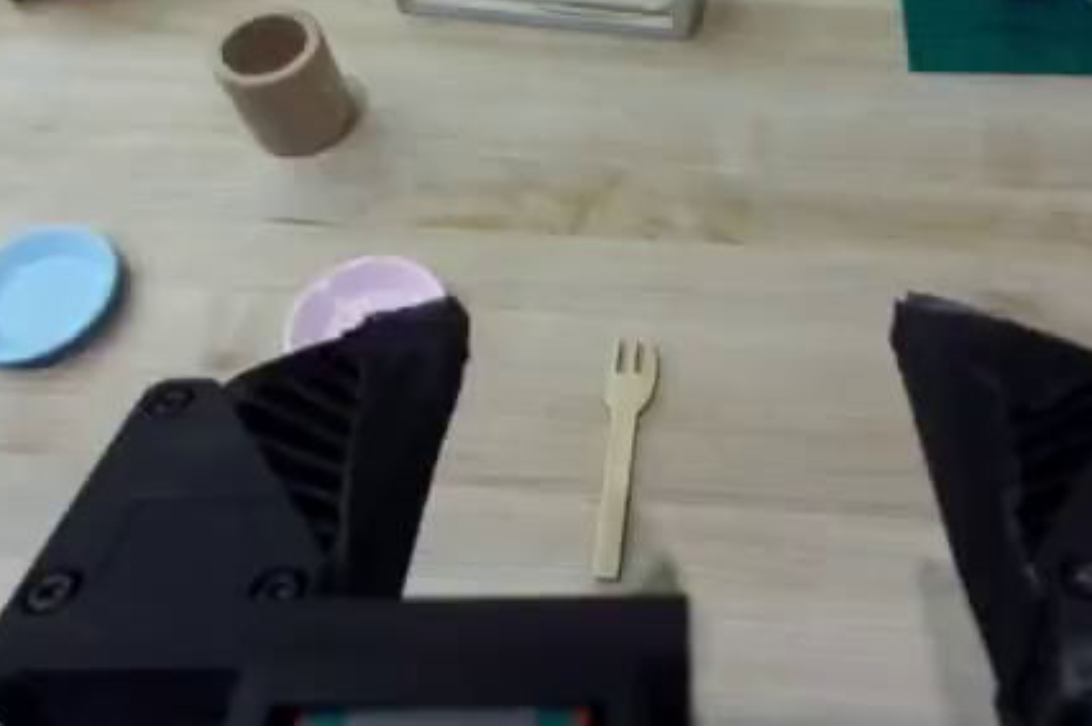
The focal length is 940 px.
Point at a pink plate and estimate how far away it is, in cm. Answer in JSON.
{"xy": [369, 287], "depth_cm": 46.4}
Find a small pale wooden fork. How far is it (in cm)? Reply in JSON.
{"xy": [630, 377], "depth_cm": 43.8}
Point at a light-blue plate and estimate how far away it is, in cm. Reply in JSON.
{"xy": [34, 295], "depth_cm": 46.7}
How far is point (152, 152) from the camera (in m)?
0.524
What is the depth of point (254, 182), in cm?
51.0
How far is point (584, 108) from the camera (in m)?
0.535
